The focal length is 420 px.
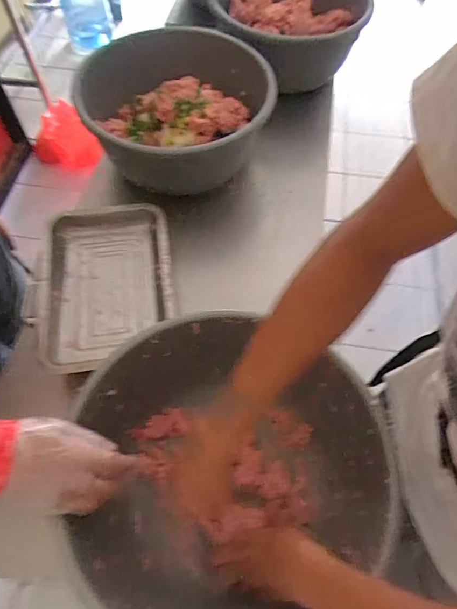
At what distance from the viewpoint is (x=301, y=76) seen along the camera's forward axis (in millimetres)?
938

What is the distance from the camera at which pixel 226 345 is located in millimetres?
596

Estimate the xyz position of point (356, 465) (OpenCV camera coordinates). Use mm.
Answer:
(176, 222, 577)

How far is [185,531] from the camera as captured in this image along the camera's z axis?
55.3 centimetres

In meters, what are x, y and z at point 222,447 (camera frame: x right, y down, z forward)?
(-0.009, 0.209, 0.610)

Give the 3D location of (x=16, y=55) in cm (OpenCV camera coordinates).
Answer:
(-95.2, -111.5, 188.5)

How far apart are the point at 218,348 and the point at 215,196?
391 mm

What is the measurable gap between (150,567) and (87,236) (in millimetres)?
529

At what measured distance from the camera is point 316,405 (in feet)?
2.027

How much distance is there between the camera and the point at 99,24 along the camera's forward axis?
228.2 cm

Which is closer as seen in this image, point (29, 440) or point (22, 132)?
point (29, 440)

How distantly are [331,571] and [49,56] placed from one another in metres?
2.595

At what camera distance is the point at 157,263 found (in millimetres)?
707

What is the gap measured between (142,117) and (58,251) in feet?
1.097

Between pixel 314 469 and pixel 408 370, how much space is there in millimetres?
190

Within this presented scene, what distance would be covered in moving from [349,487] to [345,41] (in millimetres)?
930

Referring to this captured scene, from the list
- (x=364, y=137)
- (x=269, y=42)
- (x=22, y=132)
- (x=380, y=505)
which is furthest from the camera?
(x=364, y=137)

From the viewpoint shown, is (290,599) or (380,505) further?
(380,505)

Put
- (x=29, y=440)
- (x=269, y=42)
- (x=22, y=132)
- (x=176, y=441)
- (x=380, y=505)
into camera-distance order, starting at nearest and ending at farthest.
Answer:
1. (x=29, y=440)
2. (x=380, y=505)
3. (x=176, y=441)
4. (x=269, y=42)
5. (x=22, y=132)

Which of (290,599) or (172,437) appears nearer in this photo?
(290,599)

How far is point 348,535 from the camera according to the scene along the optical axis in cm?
53.4

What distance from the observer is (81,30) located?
2.240 meters

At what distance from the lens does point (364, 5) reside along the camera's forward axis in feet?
3.405
